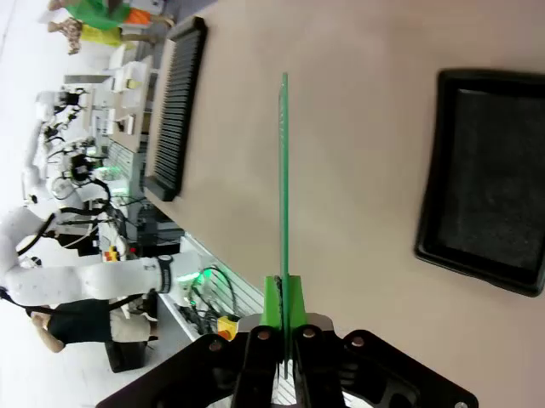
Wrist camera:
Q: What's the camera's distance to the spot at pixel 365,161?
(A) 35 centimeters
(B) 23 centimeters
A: (A)
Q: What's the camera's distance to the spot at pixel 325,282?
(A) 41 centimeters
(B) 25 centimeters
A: (A)
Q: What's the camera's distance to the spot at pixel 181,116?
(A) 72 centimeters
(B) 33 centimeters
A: (A)
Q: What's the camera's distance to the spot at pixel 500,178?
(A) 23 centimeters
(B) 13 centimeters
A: (A)
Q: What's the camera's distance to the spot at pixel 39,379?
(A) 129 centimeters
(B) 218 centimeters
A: (B)
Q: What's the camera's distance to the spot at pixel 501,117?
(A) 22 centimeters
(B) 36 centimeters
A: (A)
